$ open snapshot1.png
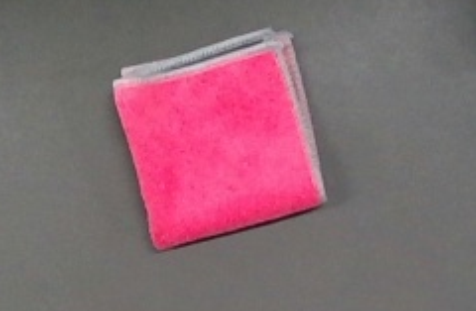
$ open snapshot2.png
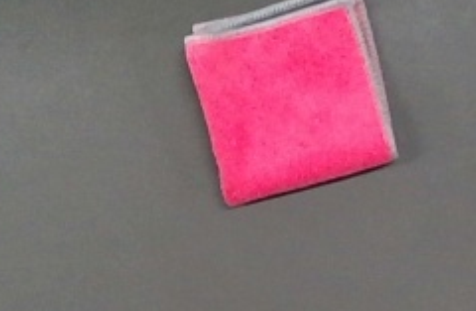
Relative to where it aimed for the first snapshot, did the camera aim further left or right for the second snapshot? Left
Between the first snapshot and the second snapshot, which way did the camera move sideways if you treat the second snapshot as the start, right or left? Right
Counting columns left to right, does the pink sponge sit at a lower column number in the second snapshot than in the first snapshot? No
